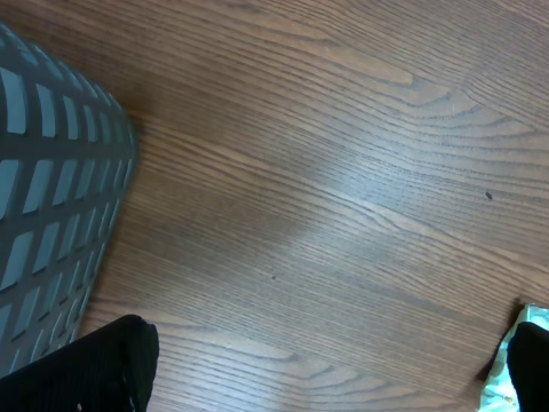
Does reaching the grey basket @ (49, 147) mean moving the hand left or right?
left
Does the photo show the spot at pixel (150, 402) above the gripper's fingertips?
no
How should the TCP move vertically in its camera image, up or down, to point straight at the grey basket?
up
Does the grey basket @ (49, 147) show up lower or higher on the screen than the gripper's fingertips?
higher
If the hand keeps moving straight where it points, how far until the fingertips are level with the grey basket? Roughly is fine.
9 cm
